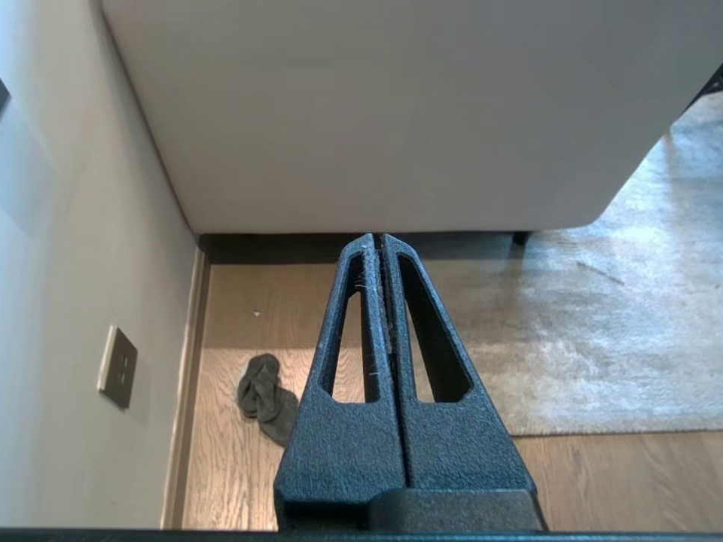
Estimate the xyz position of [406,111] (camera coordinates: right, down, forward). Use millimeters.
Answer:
(64, -235, 738)

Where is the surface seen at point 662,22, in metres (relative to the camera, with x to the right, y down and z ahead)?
(0.381, -0.316, 0.649)

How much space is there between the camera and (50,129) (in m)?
0.460

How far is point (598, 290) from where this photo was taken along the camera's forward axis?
1146 mm

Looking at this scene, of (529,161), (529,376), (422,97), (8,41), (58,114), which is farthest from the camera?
(529,376)

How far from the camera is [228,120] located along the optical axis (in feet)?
2.367

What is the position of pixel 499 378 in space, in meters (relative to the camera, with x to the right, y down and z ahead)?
(0.279, 0.221, 1.020)

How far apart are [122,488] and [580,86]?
33.31 inches

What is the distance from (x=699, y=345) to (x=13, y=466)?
123.5cm

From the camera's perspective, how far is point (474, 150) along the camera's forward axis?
82.4 cm

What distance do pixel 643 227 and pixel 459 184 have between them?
634mm

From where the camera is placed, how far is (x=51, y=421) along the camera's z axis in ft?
1.500

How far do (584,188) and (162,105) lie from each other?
0.740 meters

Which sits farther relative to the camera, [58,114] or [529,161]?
[529,161]

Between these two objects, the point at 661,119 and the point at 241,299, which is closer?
the point at 661,119

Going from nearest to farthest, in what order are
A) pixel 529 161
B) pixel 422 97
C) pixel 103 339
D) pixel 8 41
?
pixel 8 41, pixel 103 339, pixel 422 97, pixel 529 161

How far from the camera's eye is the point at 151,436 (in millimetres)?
746

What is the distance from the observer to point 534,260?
1177 mm

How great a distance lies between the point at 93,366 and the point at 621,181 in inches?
35.75

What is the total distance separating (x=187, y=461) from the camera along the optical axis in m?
0.894

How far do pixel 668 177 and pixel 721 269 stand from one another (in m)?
0.287

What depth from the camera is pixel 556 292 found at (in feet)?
3.724

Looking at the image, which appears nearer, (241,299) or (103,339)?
(103,339)
